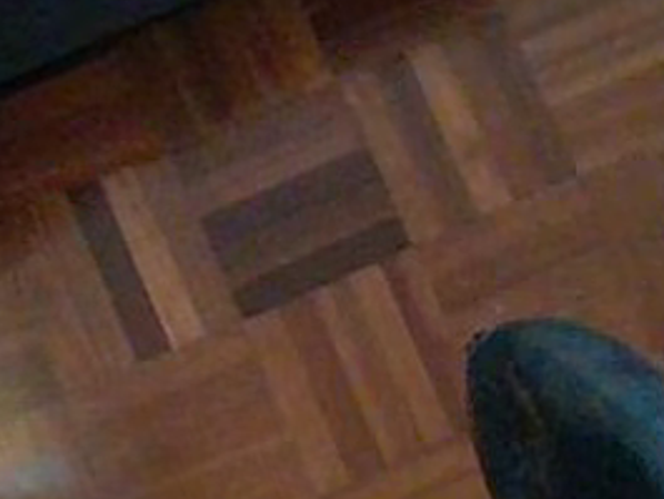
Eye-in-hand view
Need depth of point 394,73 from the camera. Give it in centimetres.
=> That's 72.6 centimetres.
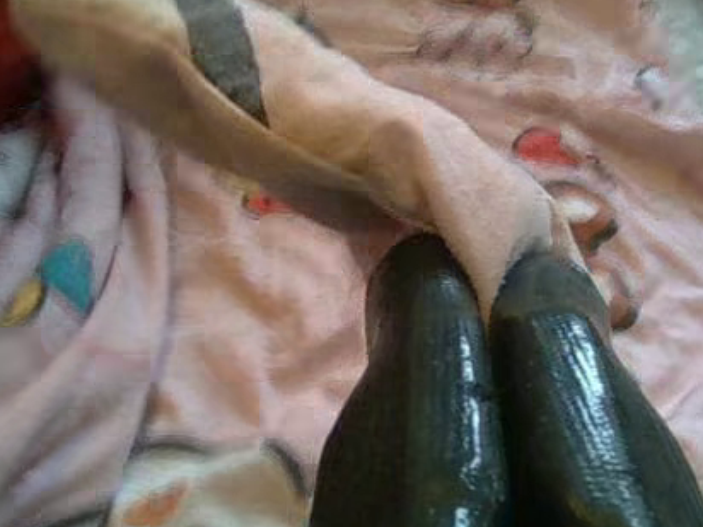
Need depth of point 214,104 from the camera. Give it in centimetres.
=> That's 8.8 centimetres.
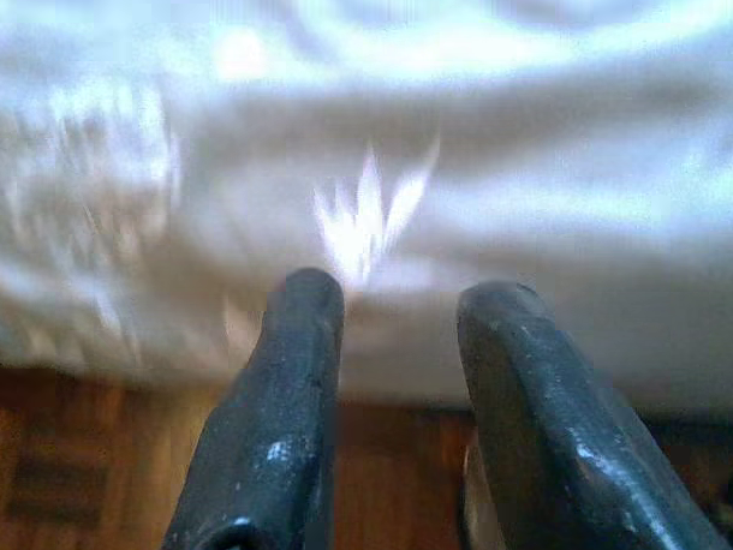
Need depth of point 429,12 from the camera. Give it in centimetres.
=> That's 19.9 centimetres.
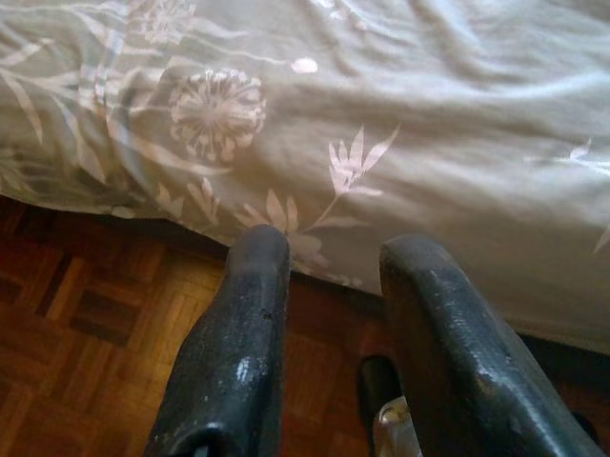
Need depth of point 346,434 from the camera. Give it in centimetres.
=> That's 63.8 centimetres.
